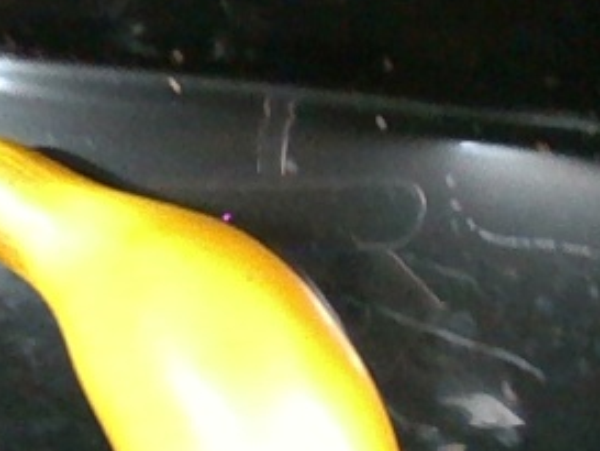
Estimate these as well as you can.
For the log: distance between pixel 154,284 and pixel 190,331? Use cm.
0.8 centimeters or so.

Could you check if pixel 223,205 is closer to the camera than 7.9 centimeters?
No.

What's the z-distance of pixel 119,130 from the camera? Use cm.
I'd estimate 14.8 centimeters.

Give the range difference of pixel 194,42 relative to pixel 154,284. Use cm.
Pixel 194,42 is farther by 2.1 centimeters.

